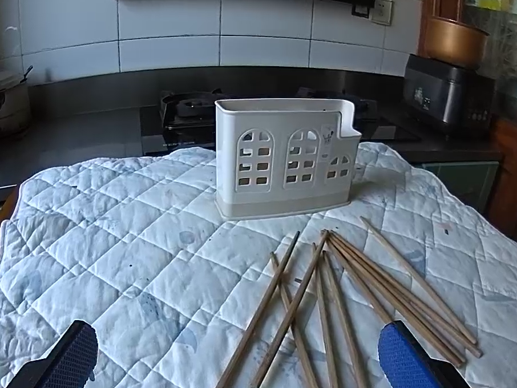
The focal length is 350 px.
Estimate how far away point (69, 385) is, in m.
0.084
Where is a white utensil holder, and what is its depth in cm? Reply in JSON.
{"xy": [286, 159], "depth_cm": 42.7}
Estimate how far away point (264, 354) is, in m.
0.276
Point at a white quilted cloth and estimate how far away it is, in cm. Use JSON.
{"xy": [120, 256], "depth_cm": 38.3}
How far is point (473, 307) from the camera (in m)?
0.316
